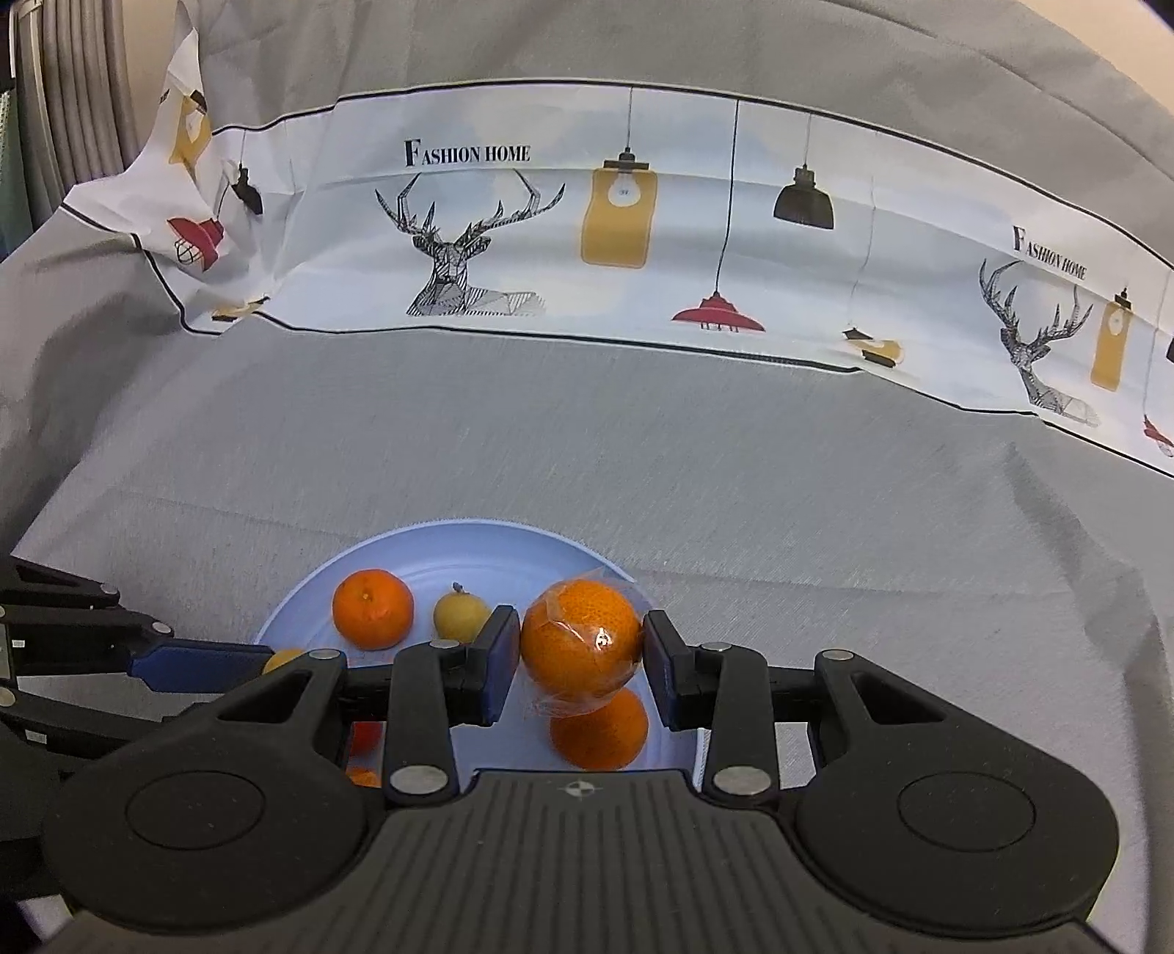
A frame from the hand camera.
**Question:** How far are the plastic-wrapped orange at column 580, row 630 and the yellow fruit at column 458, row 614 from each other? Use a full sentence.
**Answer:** The plastic-wrapped orange at column 580, row 630 and the yellow fruit at column 458, row 614 sit about 119 mm from each other.

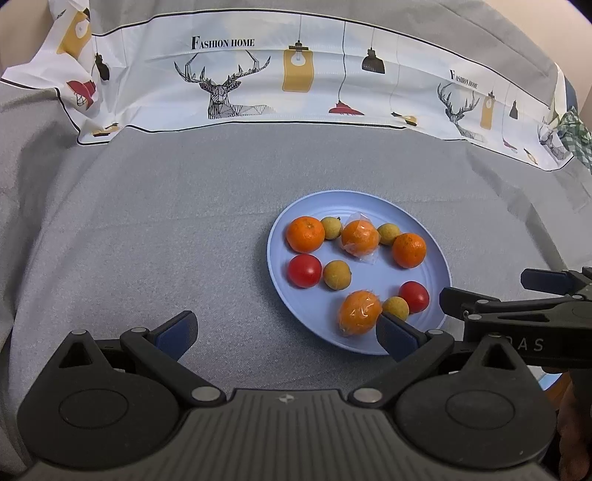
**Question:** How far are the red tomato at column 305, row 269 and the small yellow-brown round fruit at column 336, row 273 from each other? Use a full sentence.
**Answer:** The red tomato at column 305, row 269 and the small yellow-brown round fruit at column 336, row 273 sit about 29 mm from each other.

